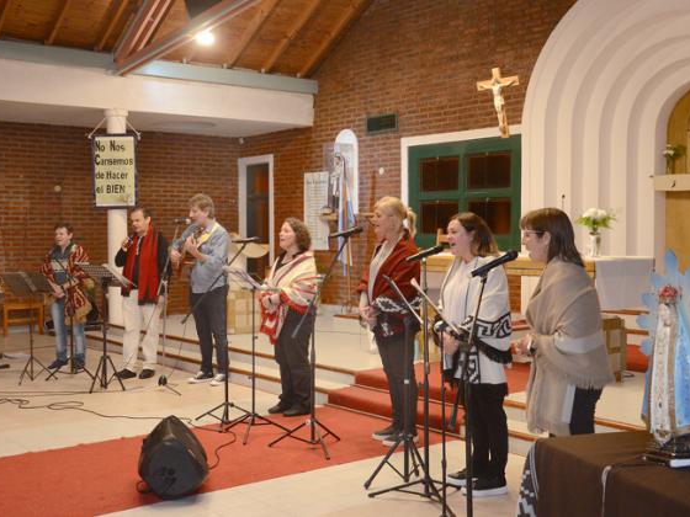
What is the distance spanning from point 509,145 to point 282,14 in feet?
12.3

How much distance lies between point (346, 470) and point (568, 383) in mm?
1857

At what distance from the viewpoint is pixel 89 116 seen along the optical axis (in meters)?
11.4

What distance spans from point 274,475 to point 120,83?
7.16 m

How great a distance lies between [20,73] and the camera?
32.9 ft

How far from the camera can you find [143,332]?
1055cm

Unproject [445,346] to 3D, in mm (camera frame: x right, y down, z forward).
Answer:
(509, 447, 4294)

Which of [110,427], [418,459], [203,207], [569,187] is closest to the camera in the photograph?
[418,459]

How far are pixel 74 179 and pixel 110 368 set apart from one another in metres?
4.44

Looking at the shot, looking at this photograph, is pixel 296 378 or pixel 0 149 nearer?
pixel 296 378

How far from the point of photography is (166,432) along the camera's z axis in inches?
184

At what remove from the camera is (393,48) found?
37.6ft

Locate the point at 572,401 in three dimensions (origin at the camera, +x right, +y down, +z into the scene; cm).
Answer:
(102, 65, 384)

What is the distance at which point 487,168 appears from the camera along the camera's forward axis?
10.4 m

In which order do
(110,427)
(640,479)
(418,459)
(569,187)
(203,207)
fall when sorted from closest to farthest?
1. (640,479)
2. (418,459)
3. (110,427)
4. (203,207)
5. (569,187)

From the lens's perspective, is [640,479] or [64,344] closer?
[640,479]

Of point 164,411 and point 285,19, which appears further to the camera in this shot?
point 285,19

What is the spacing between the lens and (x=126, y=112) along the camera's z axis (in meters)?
10.8

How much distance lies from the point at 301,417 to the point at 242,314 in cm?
416

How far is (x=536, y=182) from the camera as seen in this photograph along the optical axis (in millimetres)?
9685

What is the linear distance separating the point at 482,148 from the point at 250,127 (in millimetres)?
4111

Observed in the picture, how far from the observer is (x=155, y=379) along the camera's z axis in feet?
27.2

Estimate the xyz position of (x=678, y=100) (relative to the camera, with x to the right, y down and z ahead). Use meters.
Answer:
(3.60, -1.71, 9.22)
